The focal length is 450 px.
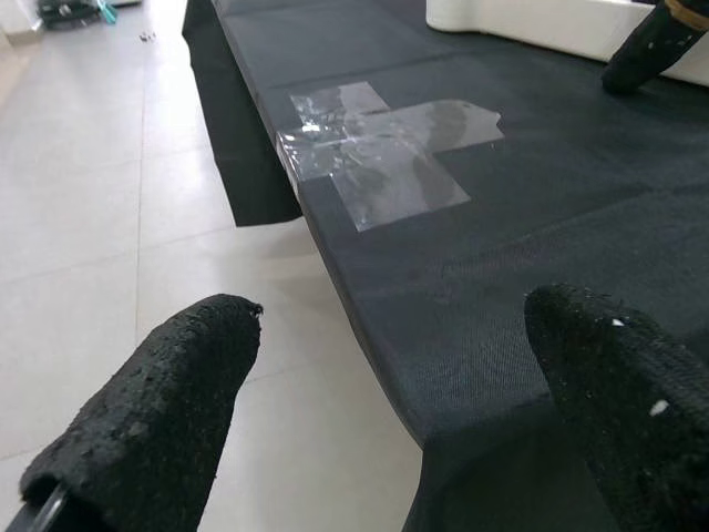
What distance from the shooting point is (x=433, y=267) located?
0.193 meters

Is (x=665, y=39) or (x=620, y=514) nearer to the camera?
(x=620, y=514)

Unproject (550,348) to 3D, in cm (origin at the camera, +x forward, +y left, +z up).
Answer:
(9.3, -3.9, -1.6)

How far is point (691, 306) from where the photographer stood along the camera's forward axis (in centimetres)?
17.0

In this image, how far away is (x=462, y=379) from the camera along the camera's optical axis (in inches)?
5.83

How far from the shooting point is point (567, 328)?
3.36 inches

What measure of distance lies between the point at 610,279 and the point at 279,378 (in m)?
0.816

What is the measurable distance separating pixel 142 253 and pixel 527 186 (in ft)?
4.100

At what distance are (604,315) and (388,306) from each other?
10.3 cm

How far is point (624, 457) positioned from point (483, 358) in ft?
0.282

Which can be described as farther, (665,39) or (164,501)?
(665,39)

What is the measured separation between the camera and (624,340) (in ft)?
0.233

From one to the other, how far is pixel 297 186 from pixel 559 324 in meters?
0.183

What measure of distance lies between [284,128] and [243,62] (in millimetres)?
110

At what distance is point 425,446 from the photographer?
134 millimetres

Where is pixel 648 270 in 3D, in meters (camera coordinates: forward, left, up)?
(0.180, -0.115, -0.001)

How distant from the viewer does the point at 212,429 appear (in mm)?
78

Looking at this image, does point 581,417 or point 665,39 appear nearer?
point 581,417

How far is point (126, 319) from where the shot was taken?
109.6cm

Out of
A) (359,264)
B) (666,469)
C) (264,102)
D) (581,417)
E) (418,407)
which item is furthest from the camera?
(264,102)

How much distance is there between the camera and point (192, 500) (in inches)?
2.75

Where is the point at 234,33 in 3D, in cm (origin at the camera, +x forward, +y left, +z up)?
(39.7, 10.7, 20.5)

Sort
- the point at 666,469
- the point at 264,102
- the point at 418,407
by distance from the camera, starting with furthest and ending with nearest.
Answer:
the point at 264,102, the point at 418,407, the point at 666,469
